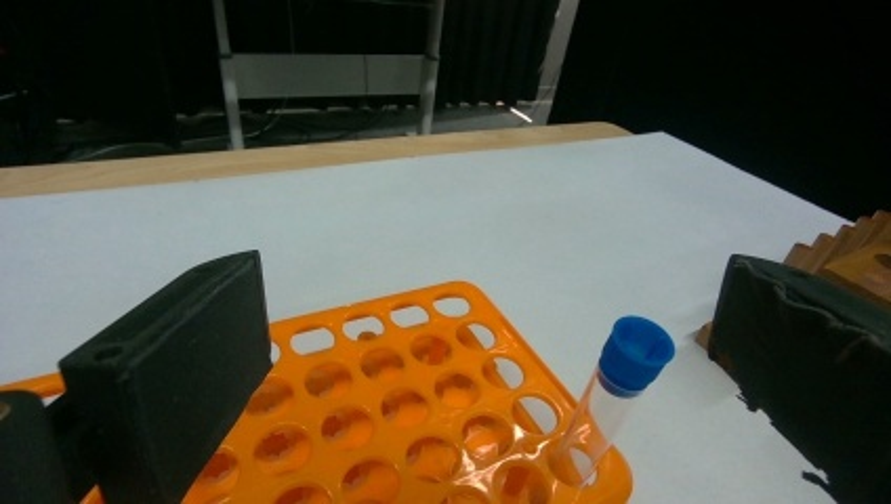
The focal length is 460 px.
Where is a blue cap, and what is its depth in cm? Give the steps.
Position in the image: (639, 349)
Opposite edges: (610, 382), (656, 324)
Apparent span = √((656 − 610)² + (382 − 324)²) = 74 px
Actual span ≈ 2.0 cm
Depth = focal length × actual span / apparent span = 460 × 2.0 / 74 = 12.4 cm
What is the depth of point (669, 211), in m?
0.450
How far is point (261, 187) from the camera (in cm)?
38.1
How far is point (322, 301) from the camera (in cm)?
28.2
